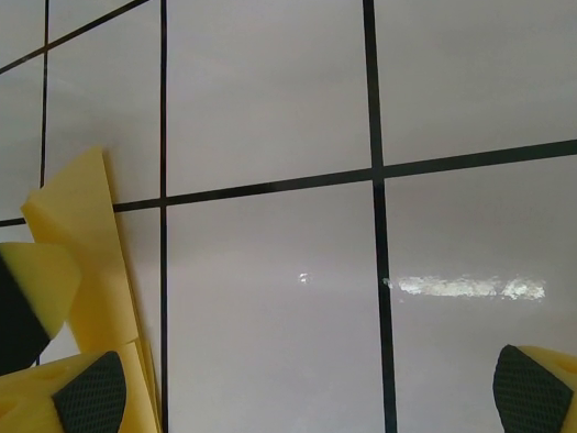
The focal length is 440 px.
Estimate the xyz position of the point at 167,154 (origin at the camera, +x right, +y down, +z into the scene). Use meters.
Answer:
(-0.053, -0.027, 0.193)

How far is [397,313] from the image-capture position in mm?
133

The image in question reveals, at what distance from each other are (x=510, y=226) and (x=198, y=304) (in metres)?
0.119

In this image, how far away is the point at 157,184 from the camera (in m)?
0.195

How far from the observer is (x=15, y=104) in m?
0.270

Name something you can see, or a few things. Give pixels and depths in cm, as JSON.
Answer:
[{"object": "plane", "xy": [97, 263], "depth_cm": 21.3}]

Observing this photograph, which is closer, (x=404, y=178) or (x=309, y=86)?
(x=404, y=178)

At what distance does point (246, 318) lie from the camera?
16.4 centimetres

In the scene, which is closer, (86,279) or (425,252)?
(425,252)

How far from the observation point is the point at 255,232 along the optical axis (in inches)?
6.47

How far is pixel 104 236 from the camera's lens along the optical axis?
0.693 feet

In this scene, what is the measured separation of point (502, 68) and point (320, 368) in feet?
0.358

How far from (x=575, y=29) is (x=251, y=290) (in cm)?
13.0

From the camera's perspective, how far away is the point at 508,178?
0.389 feet

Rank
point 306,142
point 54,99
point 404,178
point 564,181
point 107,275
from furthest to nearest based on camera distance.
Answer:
1. point 54,99
2. point 107,275
3. point 306,142
4. point 404,178
5. point 564,181

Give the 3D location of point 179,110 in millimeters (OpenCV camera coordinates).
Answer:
(-48, -46, 191)

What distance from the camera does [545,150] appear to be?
4.48 inches

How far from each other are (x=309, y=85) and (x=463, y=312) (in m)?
0.092
